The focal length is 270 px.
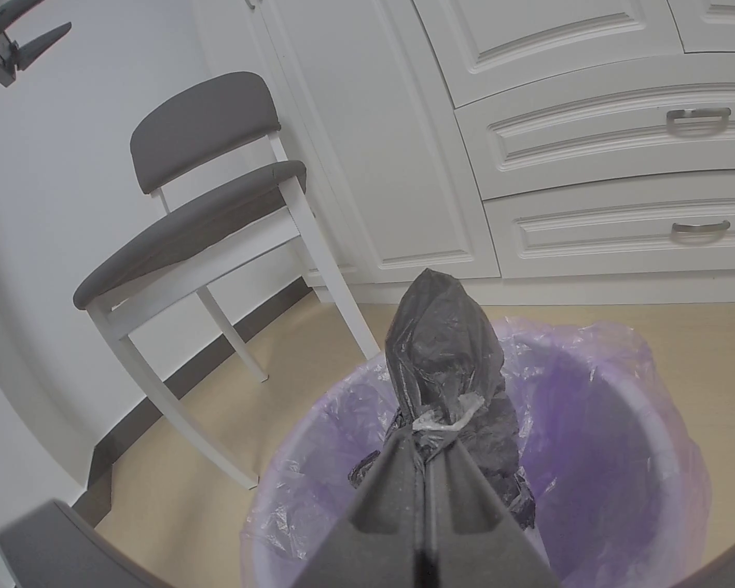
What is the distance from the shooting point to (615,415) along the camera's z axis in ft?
0.324

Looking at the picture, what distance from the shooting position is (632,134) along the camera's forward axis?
241 millimetres

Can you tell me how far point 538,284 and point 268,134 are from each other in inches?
28.73

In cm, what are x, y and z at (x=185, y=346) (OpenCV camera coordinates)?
(-71.8, 20.1, 96.6)

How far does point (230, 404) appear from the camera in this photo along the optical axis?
2.441ft

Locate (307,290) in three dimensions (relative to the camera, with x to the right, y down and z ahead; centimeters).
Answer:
(-29.7, -1.7, 135.0)

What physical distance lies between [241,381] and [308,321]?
0.327m

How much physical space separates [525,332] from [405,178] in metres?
0.489

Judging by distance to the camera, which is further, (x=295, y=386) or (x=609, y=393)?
(x=295, y=386)

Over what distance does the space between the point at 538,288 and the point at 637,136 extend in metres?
0.354

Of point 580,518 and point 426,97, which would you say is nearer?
point 580,518

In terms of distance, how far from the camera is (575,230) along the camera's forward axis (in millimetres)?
387

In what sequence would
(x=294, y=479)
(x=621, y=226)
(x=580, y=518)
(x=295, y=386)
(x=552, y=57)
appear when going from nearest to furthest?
(x=580, y=518) < (x=294, y=479) < (x=552, y=57) < (x=621, y=226) < (x=295, y=386)

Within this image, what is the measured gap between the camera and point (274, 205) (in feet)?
1.112

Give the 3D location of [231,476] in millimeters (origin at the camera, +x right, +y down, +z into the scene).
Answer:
(-261, 325, 418)

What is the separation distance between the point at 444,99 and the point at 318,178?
42.8cm

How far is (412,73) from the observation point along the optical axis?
1.369 feet

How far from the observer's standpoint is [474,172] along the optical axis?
17.85 inches

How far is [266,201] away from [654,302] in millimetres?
695

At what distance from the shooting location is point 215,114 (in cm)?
54.5

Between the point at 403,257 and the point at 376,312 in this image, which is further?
the point at 376,312

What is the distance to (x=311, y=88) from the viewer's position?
57.5 centimetres

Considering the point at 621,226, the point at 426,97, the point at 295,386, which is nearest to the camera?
the point at 621,226
